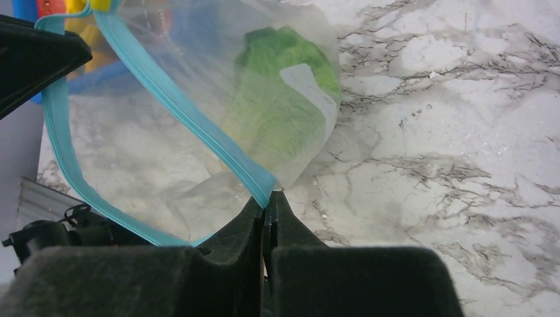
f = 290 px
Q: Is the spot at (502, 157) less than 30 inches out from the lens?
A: Yes
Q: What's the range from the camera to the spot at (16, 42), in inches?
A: Approx. 5.9 inches
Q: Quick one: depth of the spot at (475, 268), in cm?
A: Approx. 31.9 centimetres
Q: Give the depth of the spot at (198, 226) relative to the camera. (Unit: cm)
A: Approx. 45.9 centimetres
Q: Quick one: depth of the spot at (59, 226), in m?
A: Approx. 0.443 metres
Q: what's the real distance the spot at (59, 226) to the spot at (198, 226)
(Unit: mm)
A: Approx. 216 millimetres
